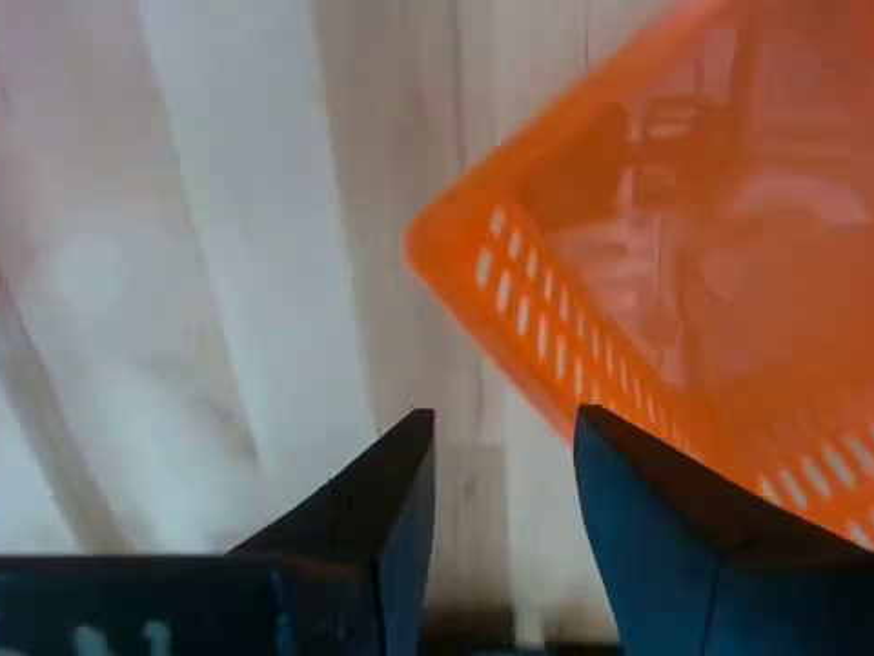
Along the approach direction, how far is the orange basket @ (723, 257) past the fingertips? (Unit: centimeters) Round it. roughly 6 centimeters
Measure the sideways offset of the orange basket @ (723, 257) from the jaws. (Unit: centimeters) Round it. 6 centimeters right
